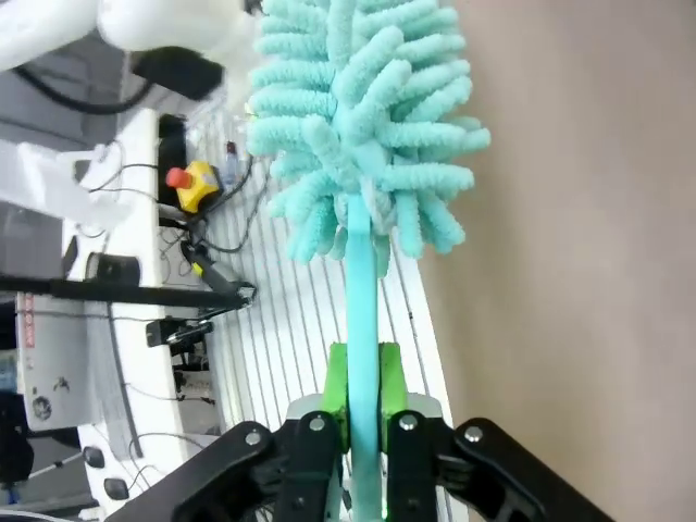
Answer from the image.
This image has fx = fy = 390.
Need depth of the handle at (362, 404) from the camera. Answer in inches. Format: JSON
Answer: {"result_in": 4.5}
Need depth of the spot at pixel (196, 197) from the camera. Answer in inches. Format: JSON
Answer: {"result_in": 28.4}
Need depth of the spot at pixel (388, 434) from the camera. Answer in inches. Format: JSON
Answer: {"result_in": 3.8}
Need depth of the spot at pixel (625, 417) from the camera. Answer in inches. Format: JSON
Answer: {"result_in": 9.9}
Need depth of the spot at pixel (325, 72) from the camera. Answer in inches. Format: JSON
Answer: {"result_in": 4.3}
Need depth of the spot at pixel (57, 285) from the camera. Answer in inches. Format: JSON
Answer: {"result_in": 12.6}
